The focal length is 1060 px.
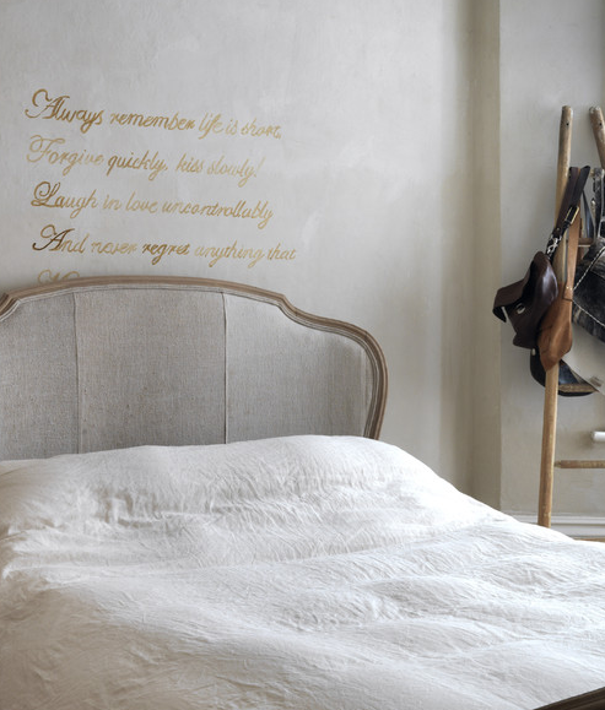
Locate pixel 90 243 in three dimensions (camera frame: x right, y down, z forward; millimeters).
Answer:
(-632, -333, 3135)

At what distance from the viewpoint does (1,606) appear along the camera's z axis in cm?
218

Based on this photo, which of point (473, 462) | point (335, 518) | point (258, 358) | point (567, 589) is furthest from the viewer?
point (473, 462)

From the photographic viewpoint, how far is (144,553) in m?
2.42

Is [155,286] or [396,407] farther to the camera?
[396,407]

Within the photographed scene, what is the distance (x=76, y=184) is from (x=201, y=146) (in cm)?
44

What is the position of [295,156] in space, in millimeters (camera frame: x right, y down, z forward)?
(-24, -662, 3506)

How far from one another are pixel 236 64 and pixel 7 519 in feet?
5.49

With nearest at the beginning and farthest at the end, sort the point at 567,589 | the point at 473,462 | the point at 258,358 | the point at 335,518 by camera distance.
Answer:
the point at 567,589 → the point at 335,518 → the point at 258,358 → the point at 473,462

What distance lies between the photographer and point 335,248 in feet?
11.9

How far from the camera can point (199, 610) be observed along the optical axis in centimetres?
202

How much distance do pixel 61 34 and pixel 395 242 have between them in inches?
54.1

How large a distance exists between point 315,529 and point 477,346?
153 cm

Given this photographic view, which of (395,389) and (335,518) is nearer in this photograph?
(335,518)

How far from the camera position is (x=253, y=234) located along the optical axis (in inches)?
135

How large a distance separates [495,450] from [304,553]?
156cm

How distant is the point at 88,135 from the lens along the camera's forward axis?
122 inches

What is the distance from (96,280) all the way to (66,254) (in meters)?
0.13

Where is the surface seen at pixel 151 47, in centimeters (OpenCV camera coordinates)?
(-46, -94, 319)

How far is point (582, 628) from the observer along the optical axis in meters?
1.94

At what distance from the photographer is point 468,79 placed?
12.8 feet

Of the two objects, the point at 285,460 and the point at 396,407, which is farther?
the point at 396,407

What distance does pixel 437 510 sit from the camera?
9.23 feet
